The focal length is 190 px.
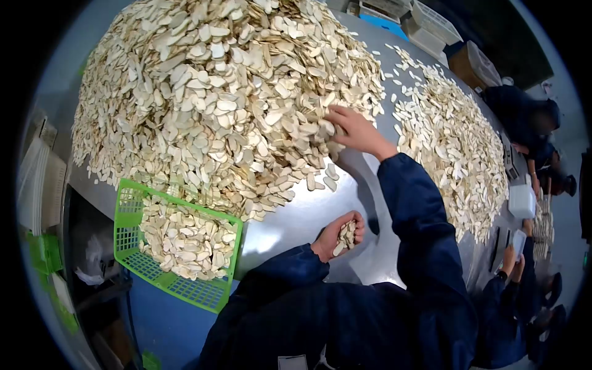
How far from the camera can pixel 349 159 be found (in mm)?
466

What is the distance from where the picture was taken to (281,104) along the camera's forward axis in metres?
0.354

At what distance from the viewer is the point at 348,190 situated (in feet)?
1.507

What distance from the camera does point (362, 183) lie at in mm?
466

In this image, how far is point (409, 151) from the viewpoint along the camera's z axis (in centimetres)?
48.1

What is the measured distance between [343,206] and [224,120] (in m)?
0.326

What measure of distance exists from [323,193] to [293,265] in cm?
18.4

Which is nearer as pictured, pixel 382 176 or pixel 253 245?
pixel 382 176

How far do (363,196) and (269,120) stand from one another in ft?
0.944

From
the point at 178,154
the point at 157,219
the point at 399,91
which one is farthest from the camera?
the point at 399,91

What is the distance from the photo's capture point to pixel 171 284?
32.6 centimetres

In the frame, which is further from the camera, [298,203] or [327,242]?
[298,203]

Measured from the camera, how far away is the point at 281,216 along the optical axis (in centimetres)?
44.4

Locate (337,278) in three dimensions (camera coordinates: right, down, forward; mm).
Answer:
(80, 207, 444)

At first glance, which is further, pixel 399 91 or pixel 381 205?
pixel 399 91

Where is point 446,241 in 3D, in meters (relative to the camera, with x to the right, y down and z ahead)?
(0.250, 0.080, 0.262)

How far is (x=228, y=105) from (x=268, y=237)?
0.995 feet

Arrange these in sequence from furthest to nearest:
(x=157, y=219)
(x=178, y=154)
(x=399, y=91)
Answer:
(x=399, y=91) > (x=157, y=219) > (x=178, y=154)

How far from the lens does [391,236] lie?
18.43 inches

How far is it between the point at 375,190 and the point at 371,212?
0.058 m

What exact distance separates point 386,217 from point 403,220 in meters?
0.132

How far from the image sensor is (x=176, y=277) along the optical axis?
1.169ft

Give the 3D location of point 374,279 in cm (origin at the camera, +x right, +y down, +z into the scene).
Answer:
(18.6, 22.7, 45.9)
